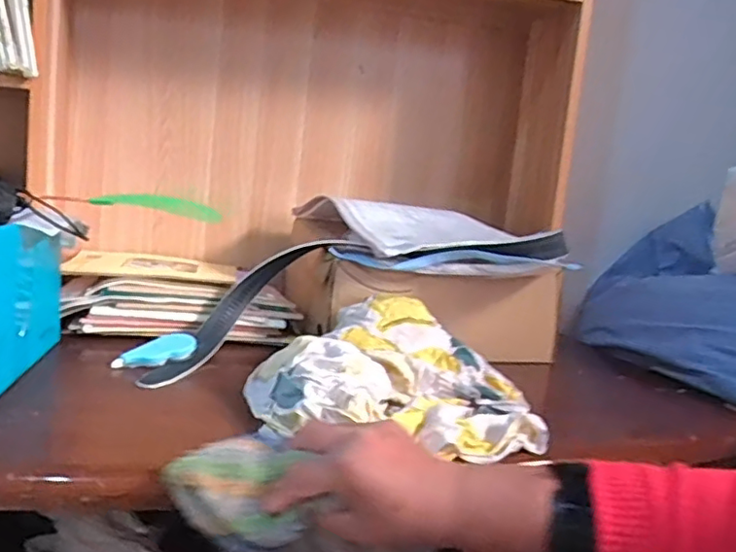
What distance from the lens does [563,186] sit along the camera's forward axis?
133.7 centimetres

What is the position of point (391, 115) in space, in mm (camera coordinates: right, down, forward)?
(44, -320, 1192)

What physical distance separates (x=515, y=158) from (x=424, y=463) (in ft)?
3.024

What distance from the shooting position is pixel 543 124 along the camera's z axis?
3.725 ft

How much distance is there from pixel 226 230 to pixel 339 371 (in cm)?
53.3

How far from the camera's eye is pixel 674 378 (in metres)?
0.879

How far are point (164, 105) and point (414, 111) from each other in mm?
483

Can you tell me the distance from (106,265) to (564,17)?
0.790m

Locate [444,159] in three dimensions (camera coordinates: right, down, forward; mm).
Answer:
(158, -244, 1272)

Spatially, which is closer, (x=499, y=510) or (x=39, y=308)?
(x=499, y=510)

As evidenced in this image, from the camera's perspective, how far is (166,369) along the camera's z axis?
68.9cm

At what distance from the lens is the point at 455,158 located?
1268mm

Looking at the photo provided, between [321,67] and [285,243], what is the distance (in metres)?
0.326

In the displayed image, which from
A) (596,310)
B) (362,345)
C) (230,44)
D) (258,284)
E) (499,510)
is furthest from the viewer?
(596,310)

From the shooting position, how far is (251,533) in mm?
426

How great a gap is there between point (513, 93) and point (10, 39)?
2.719ft

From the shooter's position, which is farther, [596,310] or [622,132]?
[622,132]

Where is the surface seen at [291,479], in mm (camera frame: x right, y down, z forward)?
(-54, 140, 420)

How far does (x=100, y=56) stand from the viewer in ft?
2.914

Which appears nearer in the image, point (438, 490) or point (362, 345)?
point (438, 490)

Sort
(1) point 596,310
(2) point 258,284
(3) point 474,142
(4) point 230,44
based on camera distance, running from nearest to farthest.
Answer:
(2) point 258,284 < (4) point 230,44 < (1) point 596,310 < (3) point 474,142

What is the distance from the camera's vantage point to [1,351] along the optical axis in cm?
54.5

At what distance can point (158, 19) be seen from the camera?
3.069 ft
